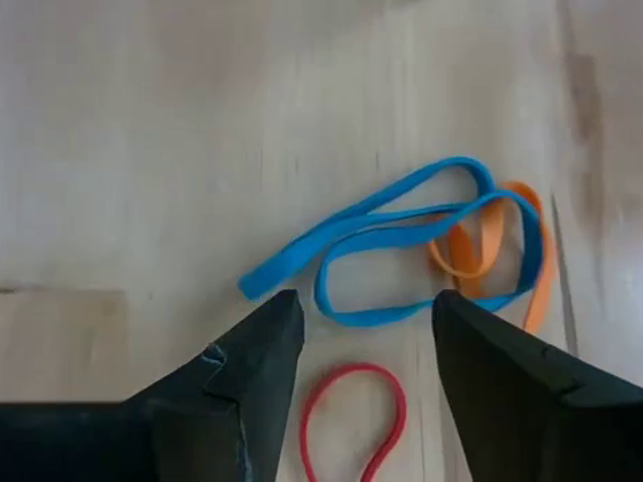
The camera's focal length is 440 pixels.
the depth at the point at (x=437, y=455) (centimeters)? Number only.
12.6
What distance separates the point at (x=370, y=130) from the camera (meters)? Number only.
0.137
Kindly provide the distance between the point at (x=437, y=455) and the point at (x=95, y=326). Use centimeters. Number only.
10.2
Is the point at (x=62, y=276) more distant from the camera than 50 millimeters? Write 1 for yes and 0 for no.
1
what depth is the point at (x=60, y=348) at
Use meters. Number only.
0.117
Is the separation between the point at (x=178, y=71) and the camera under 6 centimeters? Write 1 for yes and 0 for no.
0
